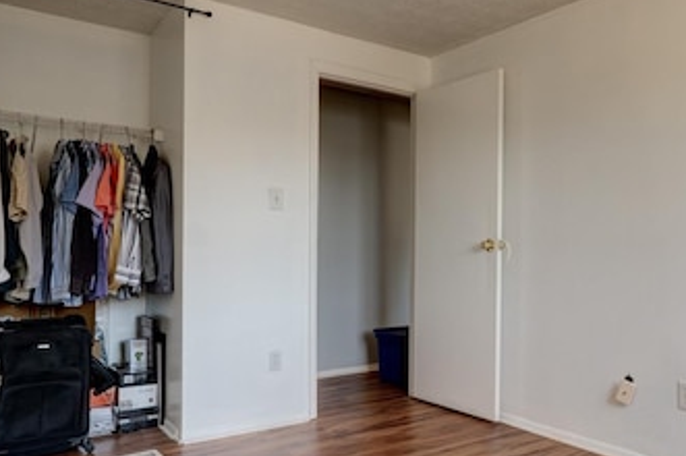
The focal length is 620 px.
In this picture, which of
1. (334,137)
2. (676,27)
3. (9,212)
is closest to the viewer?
(676,27)

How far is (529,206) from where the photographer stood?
3.29m

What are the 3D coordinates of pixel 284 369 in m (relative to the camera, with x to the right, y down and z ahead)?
(-0.31, 0.81, 3.56)

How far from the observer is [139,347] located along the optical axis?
3.63m

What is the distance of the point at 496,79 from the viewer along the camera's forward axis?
3.42 metres

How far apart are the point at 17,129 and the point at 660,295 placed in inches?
130

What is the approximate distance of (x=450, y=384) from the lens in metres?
3.72

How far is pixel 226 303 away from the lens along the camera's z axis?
3.41 m

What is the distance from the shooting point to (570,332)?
9.89 feet

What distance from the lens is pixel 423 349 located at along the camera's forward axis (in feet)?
13.0

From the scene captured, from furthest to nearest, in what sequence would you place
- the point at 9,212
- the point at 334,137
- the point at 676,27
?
the point at 334,137
the point at 9,212
the point at 676,27

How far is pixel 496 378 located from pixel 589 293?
31.4 inches

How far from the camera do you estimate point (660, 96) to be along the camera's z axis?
2.62 metres

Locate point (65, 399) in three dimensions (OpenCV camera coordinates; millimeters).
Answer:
(-1269, 808, 3107)

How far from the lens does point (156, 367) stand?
3.62m

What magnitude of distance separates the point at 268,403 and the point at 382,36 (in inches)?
88.6

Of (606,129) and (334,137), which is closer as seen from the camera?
(606,129)

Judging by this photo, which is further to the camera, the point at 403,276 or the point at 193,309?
the point at 403,276

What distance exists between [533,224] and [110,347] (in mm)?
2486

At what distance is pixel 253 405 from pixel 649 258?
2.21 meters

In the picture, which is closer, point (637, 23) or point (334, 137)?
point (637, 23)

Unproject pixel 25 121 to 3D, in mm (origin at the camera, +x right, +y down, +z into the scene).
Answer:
(-1571, -533, 3453)

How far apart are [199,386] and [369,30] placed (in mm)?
2206
